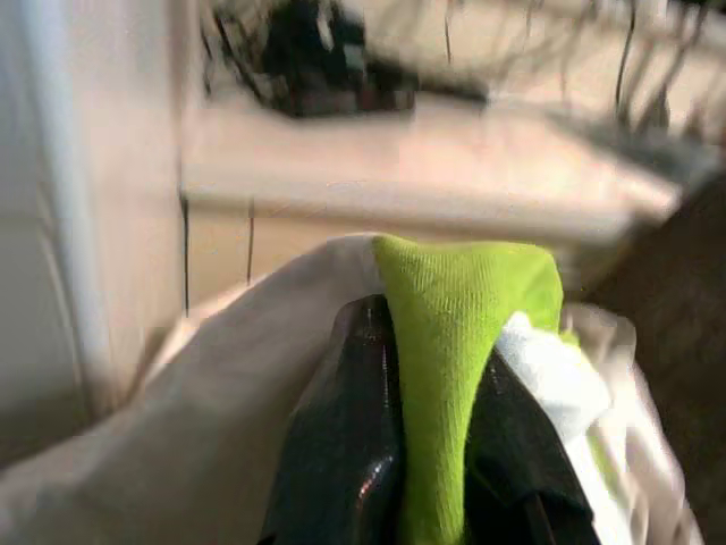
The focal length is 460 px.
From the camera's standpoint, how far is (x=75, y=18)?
15.7cm

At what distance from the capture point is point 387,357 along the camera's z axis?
67 mm

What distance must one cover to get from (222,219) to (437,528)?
42.1 centimetres

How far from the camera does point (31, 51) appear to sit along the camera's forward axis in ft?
0.453

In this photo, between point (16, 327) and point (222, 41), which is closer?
point (16, 327)

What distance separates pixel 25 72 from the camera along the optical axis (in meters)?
0.139

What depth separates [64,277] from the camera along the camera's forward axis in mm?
182

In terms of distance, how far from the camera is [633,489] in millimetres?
296

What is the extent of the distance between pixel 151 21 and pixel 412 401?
0.957 ft

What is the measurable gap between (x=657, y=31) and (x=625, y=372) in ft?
2.785

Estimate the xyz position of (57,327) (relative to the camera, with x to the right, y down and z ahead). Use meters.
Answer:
(-0.132, 0.020, 0.194)

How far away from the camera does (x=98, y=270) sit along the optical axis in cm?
19.6

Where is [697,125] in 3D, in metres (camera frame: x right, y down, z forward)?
(0.726, -0.340, 0.990)

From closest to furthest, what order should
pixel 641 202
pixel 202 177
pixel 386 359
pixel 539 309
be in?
pixel 386 359 < pixel 539 309 < pixel 202 177 < pixel 641 202

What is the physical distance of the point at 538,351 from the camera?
3.44 inches

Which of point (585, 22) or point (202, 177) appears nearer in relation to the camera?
point (202, 177)

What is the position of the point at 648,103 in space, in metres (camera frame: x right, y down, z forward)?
(0.591, -0.370, 0.946)

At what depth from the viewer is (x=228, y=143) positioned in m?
0.434

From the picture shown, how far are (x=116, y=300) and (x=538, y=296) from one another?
203 millimetres

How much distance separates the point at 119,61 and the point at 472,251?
0.207 metres

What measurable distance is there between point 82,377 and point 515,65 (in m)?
0.891

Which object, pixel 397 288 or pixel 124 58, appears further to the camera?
pixel 124 58

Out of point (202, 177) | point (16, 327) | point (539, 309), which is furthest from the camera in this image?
point (202, 177)
